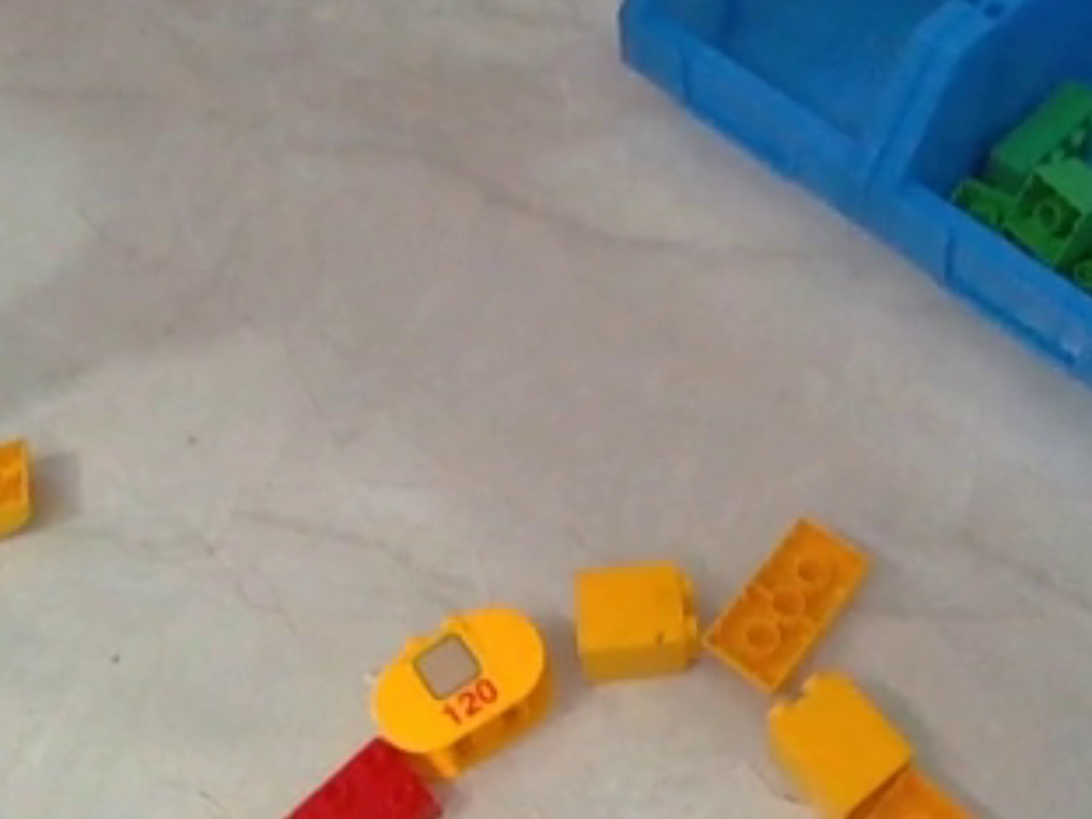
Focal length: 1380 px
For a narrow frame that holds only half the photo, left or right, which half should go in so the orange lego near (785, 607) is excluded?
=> left
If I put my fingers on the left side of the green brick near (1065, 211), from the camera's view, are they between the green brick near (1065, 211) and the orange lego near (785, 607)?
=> yes
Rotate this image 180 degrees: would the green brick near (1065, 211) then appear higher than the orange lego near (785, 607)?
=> no
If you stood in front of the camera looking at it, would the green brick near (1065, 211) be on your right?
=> no
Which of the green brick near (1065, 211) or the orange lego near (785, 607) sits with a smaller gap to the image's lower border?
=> the orange lego
